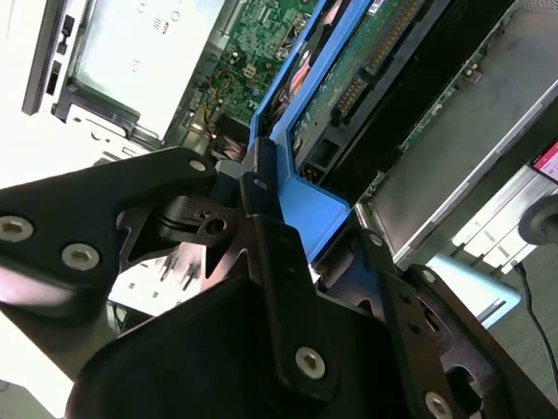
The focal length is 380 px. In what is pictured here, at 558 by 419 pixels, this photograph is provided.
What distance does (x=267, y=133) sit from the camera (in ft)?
0.677

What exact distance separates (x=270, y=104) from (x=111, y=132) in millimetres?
135

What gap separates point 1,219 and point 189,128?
366mm

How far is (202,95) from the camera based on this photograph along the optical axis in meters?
0.422

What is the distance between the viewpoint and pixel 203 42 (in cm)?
26.6

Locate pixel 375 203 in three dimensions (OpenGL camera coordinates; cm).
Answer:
(12.0, 0.7, -47.8)

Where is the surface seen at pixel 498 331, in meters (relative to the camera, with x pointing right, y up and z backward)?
(1.097, -0.610, -1.919)

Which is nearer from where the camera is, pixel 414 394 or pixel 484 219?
pixel 414 394

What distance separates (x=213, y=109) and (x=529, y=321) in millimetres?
2052

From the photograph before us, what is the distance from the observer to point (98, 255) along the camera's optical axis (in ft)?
0.226

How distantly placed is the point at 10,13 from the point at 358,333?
493 mm

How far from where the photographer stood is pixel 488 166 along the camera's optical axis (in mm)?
306

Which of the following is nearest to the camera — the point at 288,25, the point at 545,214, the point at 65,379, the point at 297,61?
the point at 65,379

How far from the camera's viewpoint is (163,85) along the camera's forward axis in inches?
11.04

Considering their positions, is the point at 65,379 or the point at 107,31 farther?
the point at 107,31

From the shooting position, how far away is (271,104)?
22.9cm

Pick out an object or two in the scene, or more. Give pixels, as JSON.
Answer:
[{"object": "dark cable", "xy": [529, 310]}]

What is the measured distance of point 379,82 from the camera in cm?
12.2
